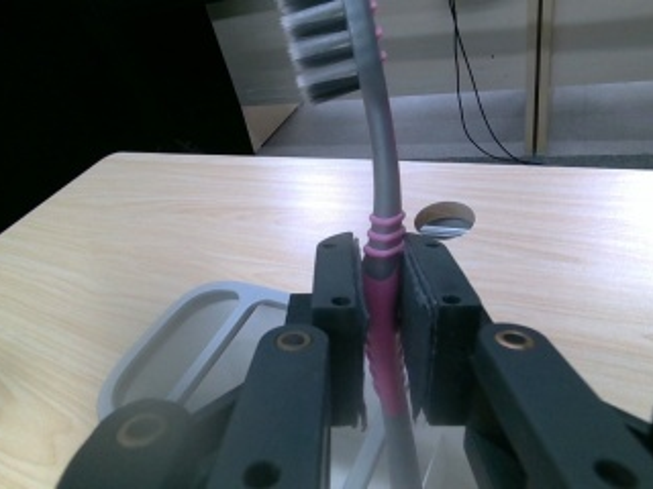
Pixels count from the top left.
1. how far away is the toothbrush at (x=386, y=194) from the camera in this shot
In cm, please. No need to be exact. Return JSON.
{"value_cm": 9}
2. Looking at this photo, what's the depth of point (x=572, y=113)? In cm, please. No need to be exact. Return JSON.
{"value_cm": 149}
3. Is point (x=433, y=259) at a shallower depth than point (x=223, y=204)? Return JSON.
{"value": true}
4. Under 100cm from the camera, point (x=39, y=214)? Return JSON.
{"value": true}
5. Point (x=143, y=269) from the toothbrush at (x=386, y=194), distance? In cm, please. No need to be exact. Return JSON.
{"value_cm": 39}
6. What's the distance to point (x=625, y=282) from the camera position? In cm, please. No need to be exact. Return JSON.
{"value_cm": 28}
7. I want to know how far point (x=143, y=269) is from the camera. In cm, please. No need to be exact. Return JSON.
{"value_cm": 43}
